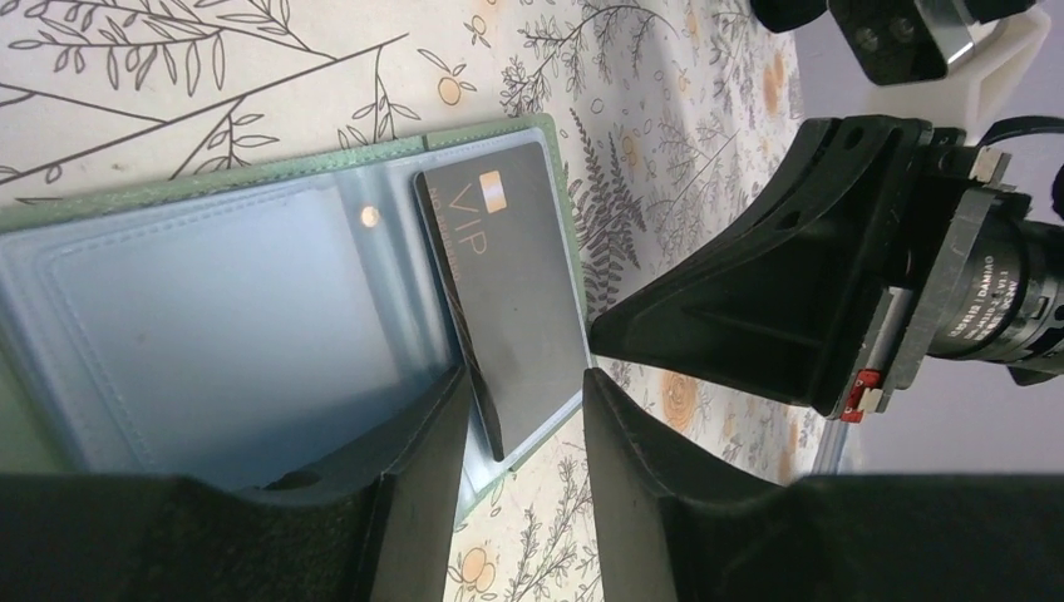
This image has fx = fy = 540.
(1) Suppose a coordinate system puts the wallet at a higher x than the dark VIP card seen at (489, 206). Toward which image side, right or left, does x increase?
(1) right
(2) left
Solution: (2)
(2) Keeping the wallet visible while masking the dark VIP card seen at (489, 206), from which side of the image should a card slide in: right or left?
(1) right
(2) left
Solution: (1)
(3) If y coordinates were measured upward from the bottom edge of the photo, which of the wallet or the dark VIP card seen at (489, 206) would have the larger y?
(1) the wallet
(2) the dark VIP card
Solution: (2)
